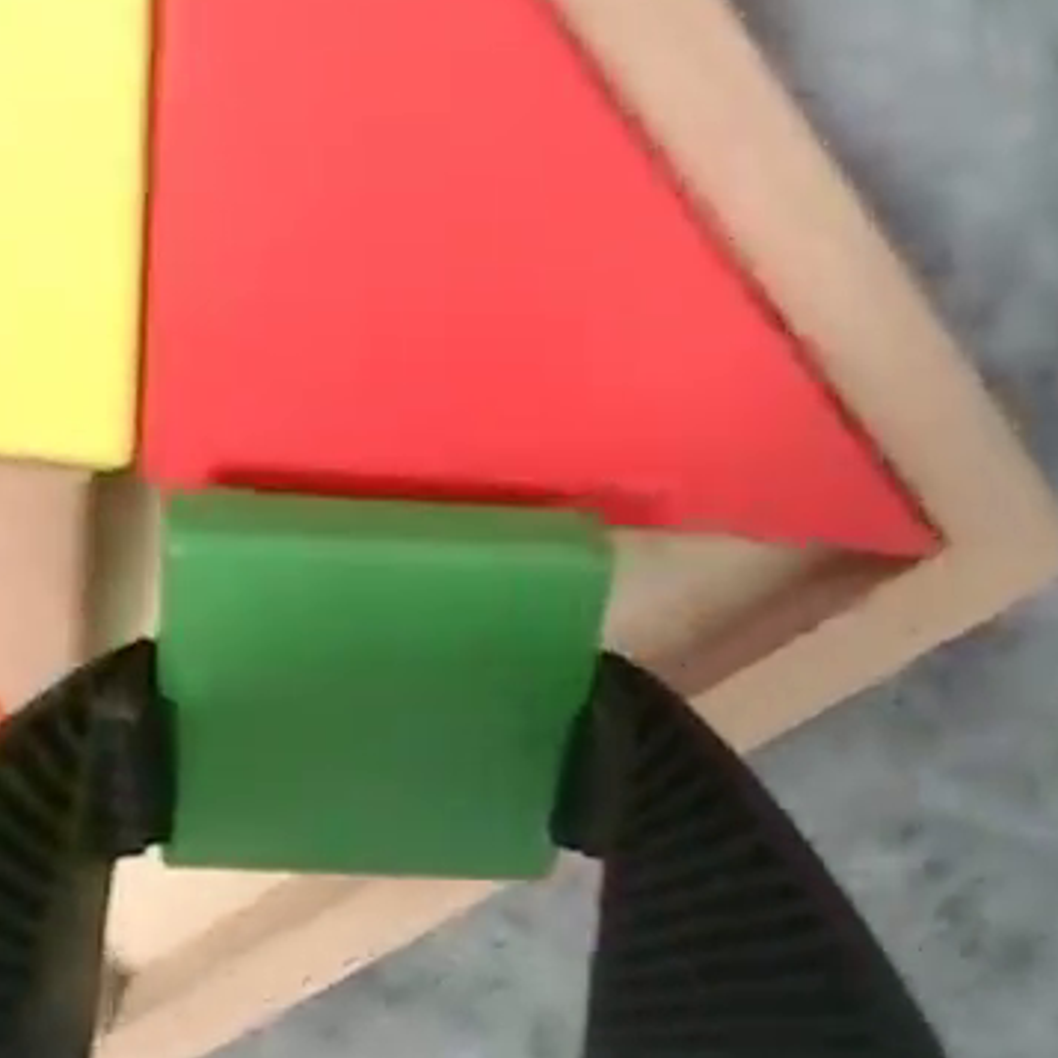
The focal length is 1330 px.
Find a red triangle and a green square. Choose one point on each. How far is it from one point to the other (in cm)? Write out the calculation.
Red triangle: at (437, 283), depth: about 10.5 cm
Green square: at (371, 662), depth: about 10.9 cm
Difference across the image: about 3.1 cm
Depth difference = 10.9 - 10.5 = 0.4 cm
Distance = sqrt(difference across the image^2 + depth difference^2) = sqrt(3.1^2 + 0.4^2) = 3.1 cm
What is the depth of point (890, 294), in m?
0.106
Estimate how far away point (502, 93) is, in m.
0.098
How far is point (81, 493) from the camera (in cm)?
11.7
